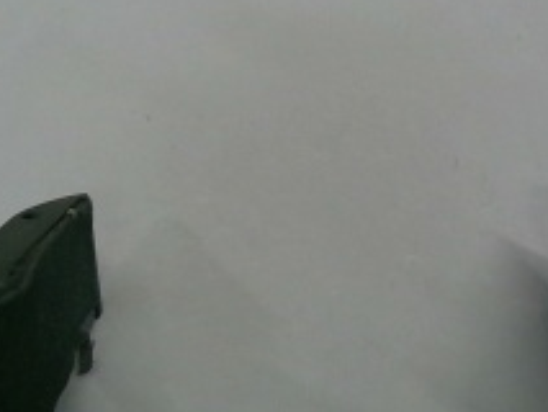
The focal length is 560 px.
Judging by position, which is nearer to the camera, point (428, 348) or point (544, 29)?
point (428, 348)

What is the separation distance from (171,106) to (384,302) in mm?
67

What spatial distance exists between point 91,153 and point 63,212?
4.4 centimetres

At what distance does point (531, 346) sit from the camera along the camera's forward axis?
0.366 feet

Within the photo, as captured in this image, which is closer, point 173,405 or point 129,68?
point 173,405

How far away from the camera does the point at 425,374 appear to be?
10.9 centimetres

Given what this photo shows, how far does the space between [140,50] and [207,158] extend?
37 millimetres

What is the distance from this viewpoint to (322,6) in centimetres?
14.6

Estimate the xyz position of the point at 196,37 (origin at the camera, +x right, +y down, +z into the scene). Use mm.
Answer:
(-20, -44, 143)

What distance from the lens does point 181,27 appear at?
14.4 cm

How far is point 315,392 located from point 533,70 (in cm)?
9.7

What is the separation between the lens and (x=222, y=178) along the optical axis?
126mm

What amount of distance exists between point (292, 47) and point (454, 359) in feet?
0.275

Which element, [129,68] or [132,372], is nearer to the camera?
[132,372]

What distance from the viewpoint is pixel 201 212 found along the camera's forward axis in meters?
0.123

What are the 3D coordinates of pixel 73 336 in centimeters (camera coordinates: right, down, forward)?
(-3.1, 2.0, 8.7)

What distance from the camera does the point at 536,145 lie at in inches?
5.12

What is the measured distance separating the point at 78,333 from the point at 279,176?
2.23 inches

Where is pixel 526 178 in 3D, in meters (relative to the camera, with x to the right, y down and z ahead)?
(0.057, -0.006, 0.126)

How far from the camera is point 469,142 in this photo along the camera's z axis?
131mm

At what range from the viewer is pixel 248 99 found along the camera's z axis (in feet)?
0.446
